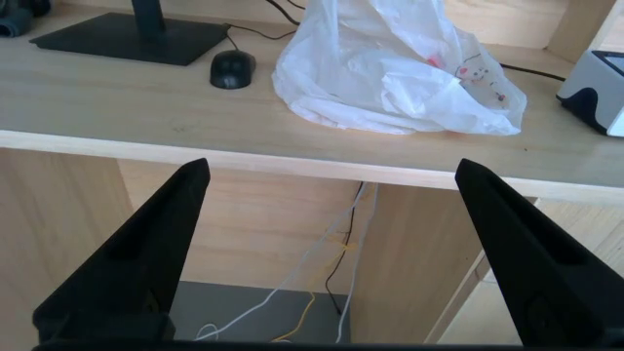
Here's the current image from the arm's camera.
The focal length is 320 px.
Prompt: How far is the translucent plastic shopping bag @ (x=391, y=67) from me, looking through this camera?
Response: 9.6 inches.

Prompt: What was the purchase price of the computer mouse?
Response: The photo does not show what the mouse cost, so its price cannot be determined.

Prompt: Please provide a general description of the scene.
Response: A light wood-toned desk holds a black computer mouse, a black stand base, a white plastic bag and part of a white and dark device at the right edge. Several cables hang beneath the desk towards a grey floor. The two dark fingers of a gripper extend into the view from the lower corners.

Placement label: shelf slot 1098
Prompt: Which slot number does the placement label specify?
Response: Shelf slot 1098

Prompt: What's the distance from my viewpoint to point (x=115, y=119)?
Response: 11.8 inches.

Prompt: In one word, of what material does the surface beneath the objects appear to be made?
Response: Wood

